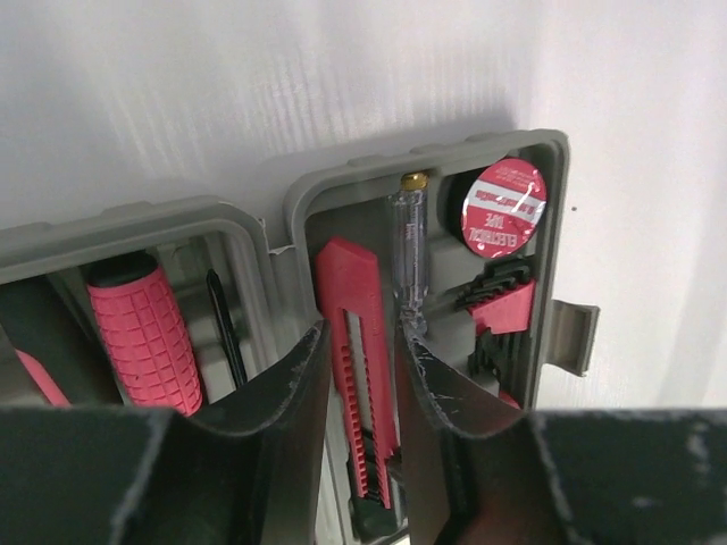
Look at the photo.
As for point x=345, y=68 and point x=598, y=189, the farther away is point x=598, y=189.
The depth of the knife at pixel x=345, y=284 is 15.2 centimeters.
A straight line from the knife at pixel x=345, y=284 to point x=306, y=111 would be 5.8 centimeters long.
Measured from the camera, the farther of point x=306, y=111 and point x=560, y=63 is point x=560, y=63.
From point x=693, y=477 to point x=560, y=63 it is 19.4 centimeters.
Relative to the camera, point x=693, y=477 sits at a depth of 2.9 centimeters.
